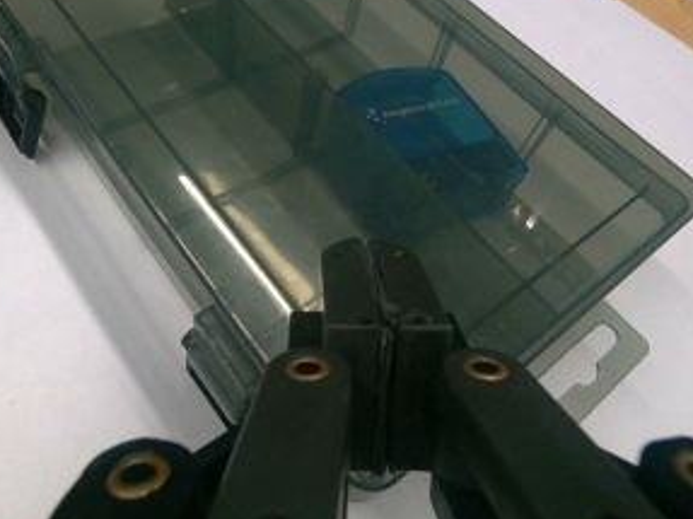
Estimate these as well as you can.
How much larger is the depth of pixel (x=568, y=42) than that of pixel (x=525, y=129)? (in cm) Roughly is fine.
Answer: 8 centimeters
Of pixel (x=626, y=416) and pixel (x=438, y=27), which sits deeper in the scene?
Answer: Pixel (x=438, y=27)
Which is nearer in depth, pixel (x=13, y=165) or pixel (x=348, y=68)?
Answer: Pixel (x=13, y=165)
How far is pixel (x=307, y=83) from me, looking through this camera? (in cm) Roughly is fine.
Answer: 17 centimeters
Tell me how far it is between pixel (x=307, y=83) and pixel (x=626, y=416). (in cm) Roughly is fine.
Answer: 14 centimeters
